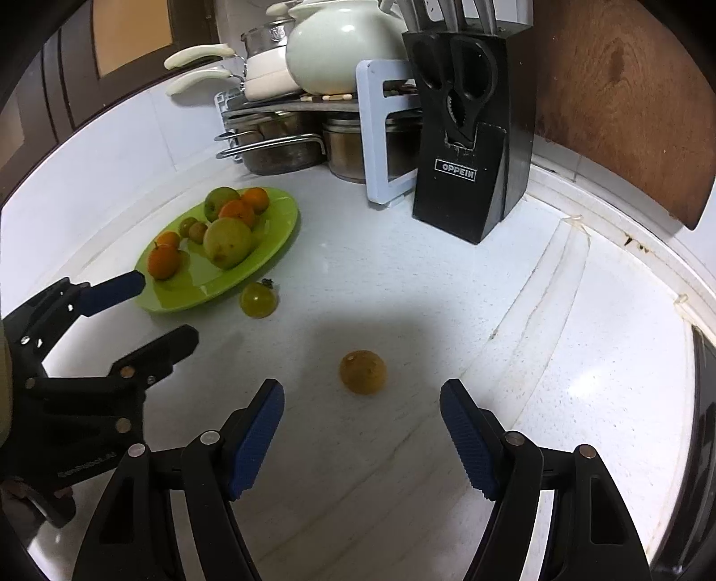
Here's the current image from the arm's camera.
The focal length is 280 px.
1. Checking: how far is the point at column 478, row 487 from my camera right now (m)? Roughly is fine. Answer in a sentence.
I'd estimate 0.07 metres.
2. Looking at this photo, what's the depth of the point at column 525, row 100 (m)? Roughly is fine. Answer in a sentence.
I'd say 0.17 metres.
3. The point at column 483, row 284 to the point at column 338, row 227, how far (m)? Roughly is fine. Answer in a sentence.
My estimate is 0.16 metres.
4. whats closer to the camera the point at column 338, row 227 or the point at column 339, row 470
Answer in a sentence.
I'd say the point at column 339, row 470.
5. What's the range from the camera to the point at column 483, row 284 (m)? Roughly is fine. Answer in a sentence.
It's about 0.22 metres away.
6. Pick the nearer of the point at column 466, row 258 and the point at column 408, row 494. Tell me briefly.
The point at column 408, row 494, it seems.
